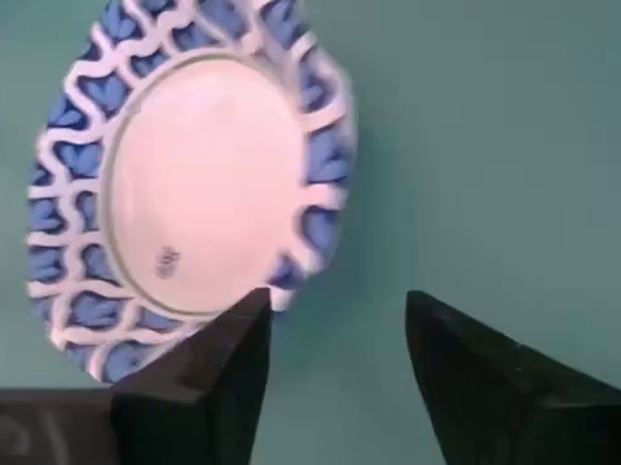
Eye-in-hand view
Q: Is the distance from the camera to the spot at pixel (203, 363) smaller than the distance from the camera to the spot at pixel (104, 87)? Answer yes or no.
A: Yes
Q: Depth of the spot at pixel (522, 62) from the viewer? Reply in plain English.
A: The z-distance from the camera to the spot at pixel (522, 62) is 17.7 centimeters.
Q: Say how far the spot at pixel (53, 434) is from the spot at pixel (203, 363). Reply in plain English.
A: A straight line from the spot at pixel (53, 434) to the spot at pixel (203, 363) would be 3.2 centimeters long.
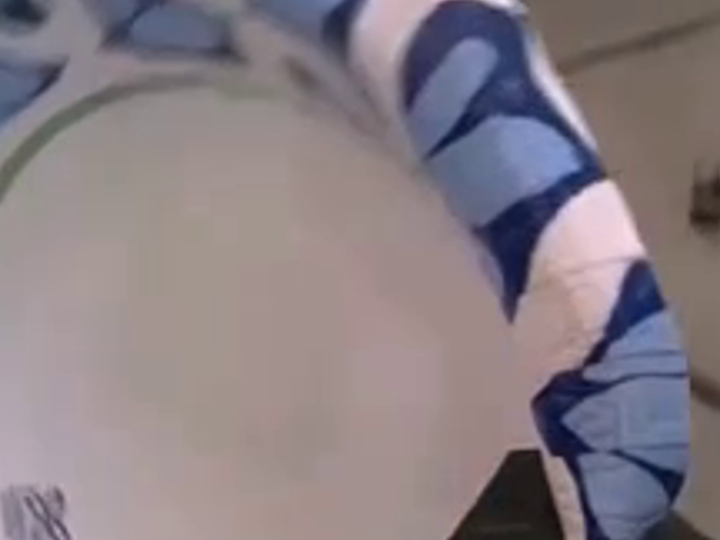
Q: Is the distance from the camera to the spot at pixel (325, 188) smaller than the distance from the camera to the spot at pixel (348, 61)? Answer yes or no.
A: No
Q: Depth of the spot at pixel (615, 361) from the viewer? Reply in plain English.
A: The z-distance from the camera to the spot at pixel (615, 361) is 8.4 centimeters.
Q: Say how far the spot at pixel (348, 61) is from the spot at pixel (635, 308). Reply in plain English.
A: A straight line from the spot at pixel (348, 61) to the spot at pixel (635, 308) would be 3.6 centimeters long.
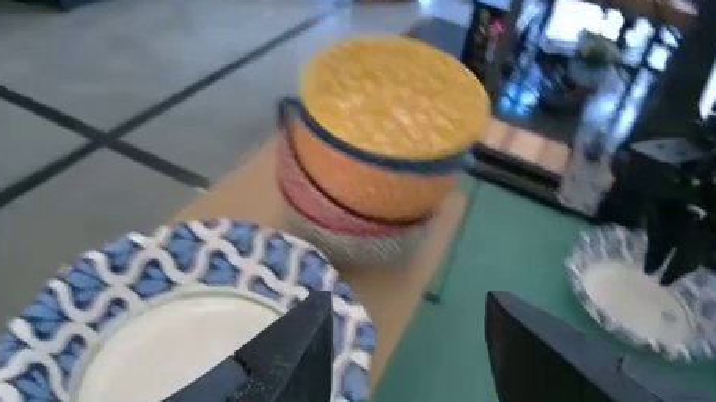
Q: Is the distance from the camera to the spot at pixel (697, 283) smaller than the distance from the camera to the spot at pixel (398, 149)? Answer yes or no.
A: No
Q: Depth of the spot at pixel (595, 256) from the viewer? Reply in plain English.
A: The z-distance from the camera to the spot at pixel (595, 256) is 65.1 centimeters.
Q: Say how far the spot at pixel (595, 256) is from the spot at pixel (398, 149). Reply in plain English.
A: A straight line from the spot at pixel (595, 256) to the spot at pixel (398, 149) would be 46.2 centimeters long.
